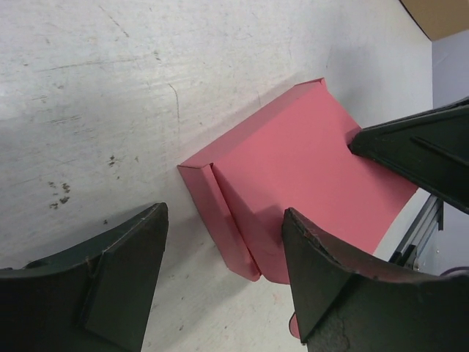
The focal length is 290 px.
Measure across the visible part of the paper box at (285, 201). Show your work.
Physical span ≈ 10.8 cm
Edge pixels: (219, 248), (353, 155)
Span in pixels = √((353 - 219)² + (248 - 155)²) = 163 px
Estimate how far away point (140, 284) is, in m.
0.11
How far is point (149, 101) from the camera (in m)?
0.14
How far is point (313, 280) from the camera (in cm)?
9.0
